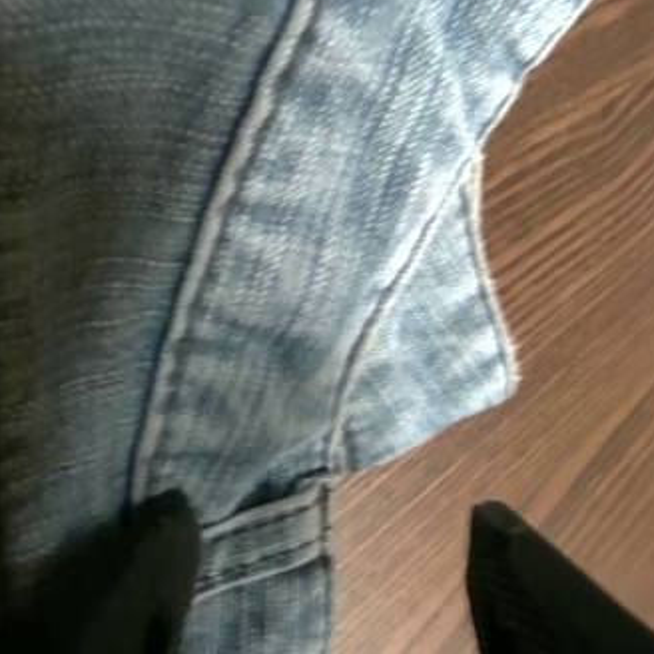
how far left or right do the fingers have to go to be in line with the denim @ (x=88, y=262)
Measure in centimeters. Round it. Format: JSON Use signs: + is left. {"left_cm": 4}
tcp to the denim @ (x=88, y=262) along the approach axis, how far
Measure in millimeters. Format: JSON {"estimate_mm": 22}
